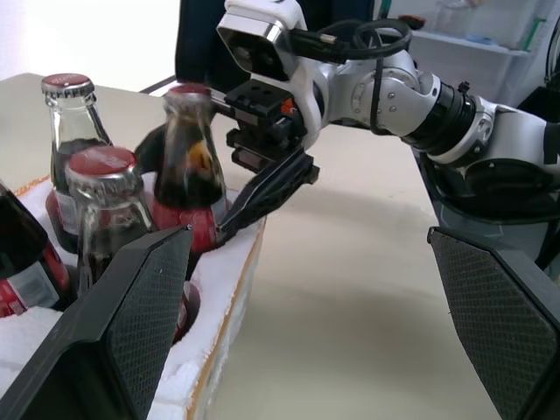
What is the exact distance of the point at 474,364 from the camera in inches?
3.11

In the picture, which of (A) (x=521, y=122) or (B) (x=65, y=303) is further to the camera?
(A) (x=521, y=122)

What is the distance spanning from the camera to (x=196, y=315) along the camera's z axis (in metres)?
0.197

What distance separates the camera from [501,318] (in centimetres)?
6.9

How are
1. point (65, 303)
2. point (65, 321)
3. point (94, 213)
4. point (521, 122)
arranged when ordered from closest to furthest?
1. point (65, 321)
2. point (94, 213)
3. point (65, 303)
4. point (521, 122)

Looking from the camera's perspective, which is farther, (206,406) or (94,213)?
(206,406)

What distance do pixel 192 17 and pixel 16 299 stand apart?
803 mm

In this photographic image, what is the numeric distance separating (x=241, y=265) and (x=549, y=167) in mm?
273

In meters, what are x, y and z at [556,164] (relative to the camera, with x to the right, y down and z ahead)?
(0.234, -0.039, 0.287)

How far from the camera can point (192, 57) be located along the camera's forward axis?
84.1 centimetres

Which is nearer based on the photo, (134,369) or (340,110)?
(134,369)

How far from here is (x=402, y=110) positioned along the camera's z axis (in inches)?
11.03

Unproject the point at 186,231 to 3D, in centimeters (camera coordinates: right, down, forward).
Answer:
(-2.7, 0.6, 9.9)

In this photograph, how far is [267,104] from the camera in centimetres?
22.3

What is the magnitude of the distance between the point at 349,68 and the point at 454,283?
233mm

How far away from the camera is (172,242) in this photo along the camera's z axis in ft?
0.286

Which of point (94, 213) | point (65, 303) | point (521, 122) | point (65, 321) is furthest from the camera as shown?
point (521, 122)

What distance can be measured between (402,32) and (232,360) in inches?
10.88

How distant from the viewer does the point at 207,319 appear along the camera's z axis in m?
0.189

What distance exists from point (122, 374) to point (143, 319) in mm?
11

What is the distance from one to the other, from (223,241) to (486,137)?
0.789 ft

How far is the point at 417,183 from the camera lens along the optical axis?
544 mm

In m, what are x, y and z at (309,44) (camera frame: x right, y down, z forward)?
(0.018, -0.100, 0.205)
